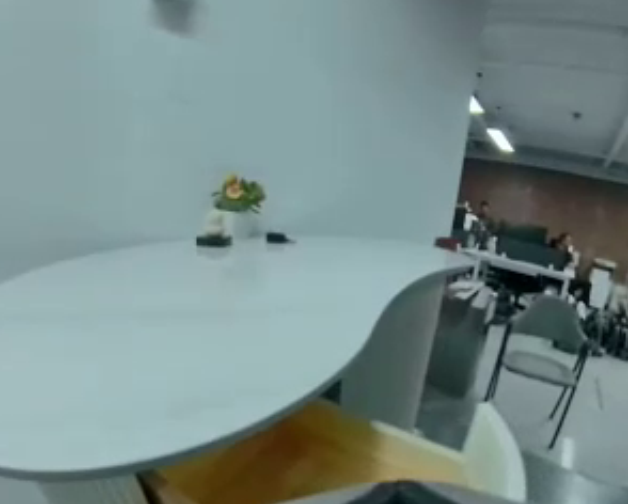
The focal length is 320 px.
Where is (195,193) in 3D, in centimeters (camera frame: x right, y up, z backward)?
(-27.8, 14.1, -77.4)

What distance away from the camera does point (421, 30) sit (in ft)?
4.381

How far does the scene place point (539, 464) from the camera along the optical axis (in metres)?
0.859

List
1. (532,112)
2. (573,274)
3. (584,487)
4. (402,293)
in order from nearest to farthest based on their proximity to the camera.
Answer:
(402,293) < (584,487) < (573,274) < (532,112)

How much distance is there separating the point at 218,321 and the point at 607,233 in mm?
5612

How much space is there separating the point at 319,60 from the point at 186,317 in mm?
926

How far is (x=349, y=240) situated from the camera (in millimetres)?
993

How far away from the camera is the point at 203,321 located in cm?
31.5

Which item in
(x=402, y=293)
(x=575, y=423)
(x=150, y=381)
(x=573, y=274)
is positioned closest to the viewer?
(x=150, y=381)

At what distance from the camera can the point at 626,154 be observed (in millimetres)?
3390

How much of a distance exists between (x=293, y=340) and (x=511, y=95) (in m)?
4.288

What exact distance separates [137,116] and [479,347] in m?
1.965

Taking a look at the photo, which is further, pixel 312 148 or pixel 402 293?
pixel 312 148

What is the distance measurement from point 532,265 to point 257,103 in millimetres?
3468

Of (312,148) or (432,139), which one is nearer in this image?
(312,148)

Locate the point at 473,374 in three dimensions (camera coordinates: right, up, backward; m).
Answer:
(1.009, -0.773, -1.778)

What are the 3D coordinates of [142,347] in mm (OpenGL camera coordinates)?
(-146, -73, -255)

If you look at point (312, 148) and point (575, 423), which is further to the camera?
point (575, 423)

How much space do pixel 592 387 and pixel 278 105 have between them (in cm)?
287.1

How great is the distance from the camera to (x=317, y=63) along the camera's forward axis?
38.00 inches

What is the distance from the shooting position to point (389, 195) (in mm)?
1400

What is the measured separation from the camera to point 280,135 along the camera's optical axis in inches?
36.45

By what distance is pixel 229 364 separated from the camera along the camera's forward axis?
0.780ft
